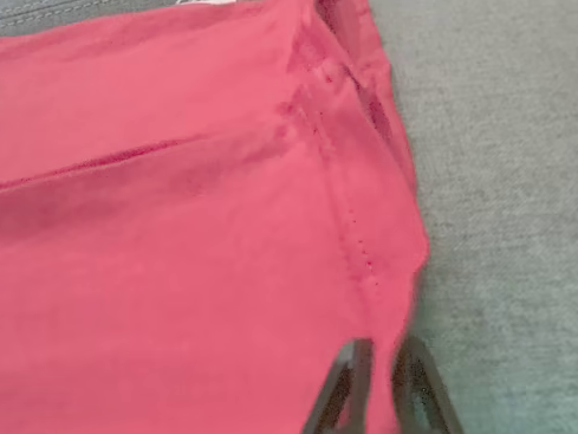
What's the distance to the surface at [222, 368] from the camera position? Around 10.1 centimetres
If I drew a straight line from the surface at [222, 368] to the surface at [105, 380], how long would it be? Around 2.1 centimetres
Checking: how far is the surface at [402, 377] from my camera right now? Around 8.6 centimetres
